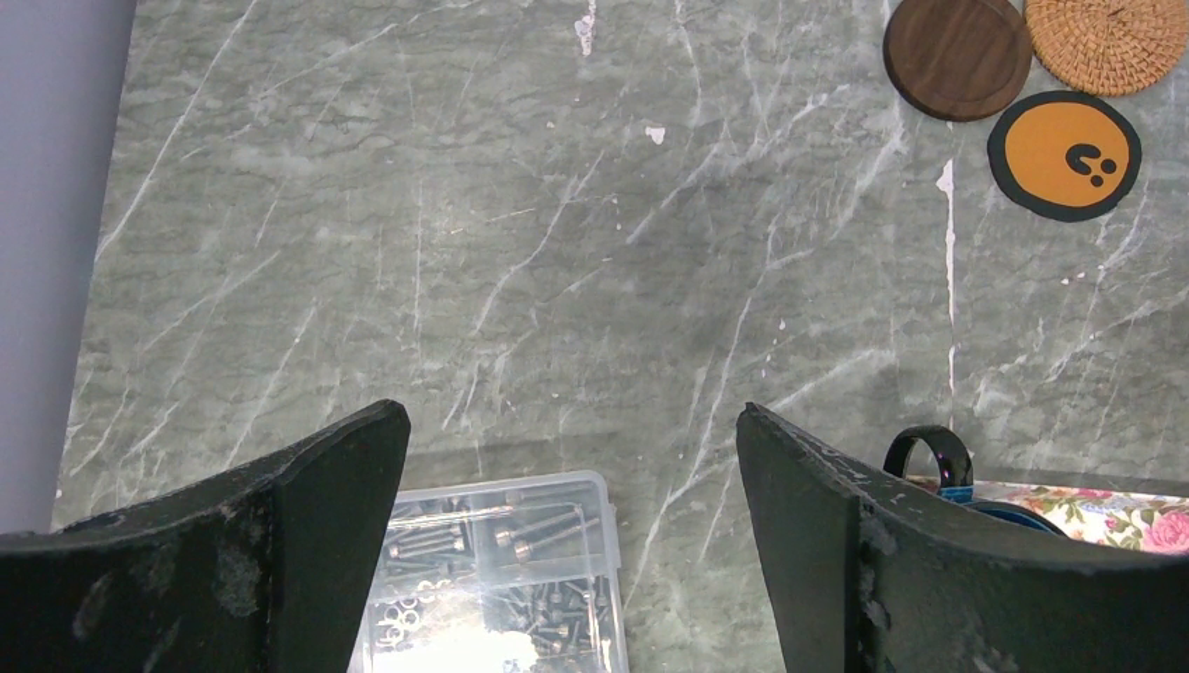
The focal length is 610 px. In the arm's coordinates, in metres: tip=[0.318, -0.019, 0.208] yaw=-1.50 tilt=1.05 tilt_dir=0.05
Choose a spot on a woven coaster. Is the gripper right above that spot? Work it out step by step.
Woven coaster: at (1108, 42)
Spot straight below the gripper: (571, 426)
Gap right in the image ≈ 0.328 m
Gap up in the image ≈ 0.236 m
Image right, in the arm's axes = (cos(yaw), sin(yaw)) = (cos(-1.50), sin(-1.50)) = (0.071, -0.997)
Image up, in the arm's axes = (-sin(yaw), cos(yaw)) = (0.997, 0.071)
Move = gap right × image right + gap up × image up = 0.328 × (0.071, -0.997) + 0.236 × (0.997, 0.071) = (0.259, -0.310) m
Goal = tip + move = (0.318, -0.019) + (0.259, -0.310) = (0.577, -0.329) m
Length of the move = √(0.259² + (-0.310)²) = 0.404 m
Lined up (within 0.02 m)? 0.404 ≥ 0.02, so no
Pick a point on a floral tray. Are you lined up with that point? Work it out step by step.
Floral tray: at (1104, 518)
Spot straight below the gripper: (571, 426)
Gap right in the image ≈ 0.302 m
Gap up in the image ≈ -0.050 m
Image right, in the arm's axes = (cos(yaw), sin(yaw)) = (cos(-1.50), sin(-1.50)) = (0.071, -0.997)
Image up, in the arm's axes = (-sin(yaw), cos(yaw)) = (0.997, 0.071)
Move = gap right × image right + gap up × image up = 0.302 × (0.071, -0.997) + (-0.050) × (0.997, 0.071) = (-0.028, -0.305) m
Goal = tip + move = (0.318, -0.019) + (-0.028, -0.305) = (0.290, -0.324) m
Length of the move = √((-0.028)² + (-0.305)²) = 0.306 m
Lined up (within 0.02 m)? 0.306 ≥ 0.02, so no
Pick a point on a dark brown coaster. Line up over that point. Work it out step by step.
Dark brown coaster: at (955, 41)
Spot straight below the gripper: (571, 426)
Gap right in the image ≈ 0.232 m
Gap up in the image ≈ 0.236 m
Image right, in the arm's axes = (cos(yaw), sin(yaw)) = (cos(-1.50), sin(-1.50)) = (0.071, -0.997)
Image up, in the arm's axes = (-sin(yaw), cos(yaw)) = (0.997, 0.071)
Move = gap right × image right + gap up × image up = 0.232 × (0.071, -0.997) + 0.236 × (0.997, 0.071) = (0.252, -0.215) m
Goal = tip + move = (0.318, -0.019) + (0.252, -0.215) = (0.570, -0.234) m
Length of the move = √(0.252² + (-0.215)²) = 0.331 m
Already lined up (within 0.02 m)? 0.331 ≥ 0.02, so no
